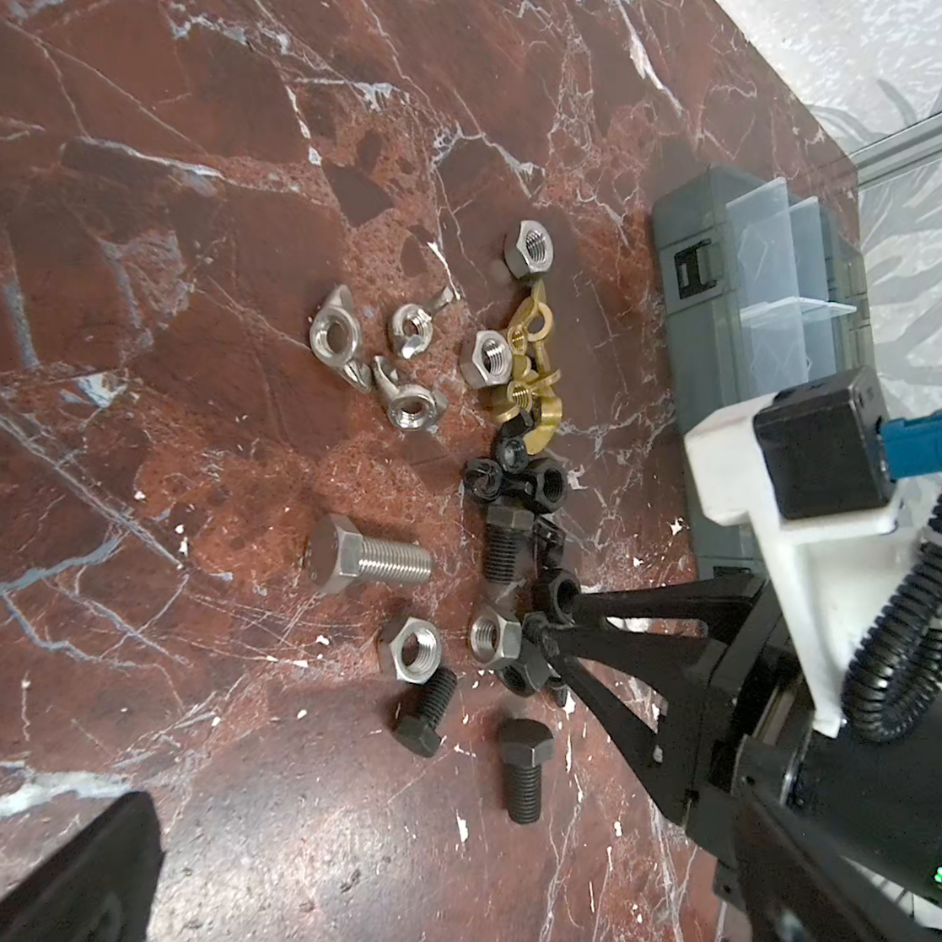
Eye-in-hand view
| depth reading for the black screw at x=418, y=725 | 23 cm |
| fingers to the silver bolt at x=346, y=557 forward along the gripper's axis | 11 cm |
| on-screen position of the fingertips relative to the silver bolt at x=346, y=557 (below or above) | below |
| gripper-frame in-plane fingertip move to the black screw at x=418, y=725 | 1 cm left; 9 cm down |
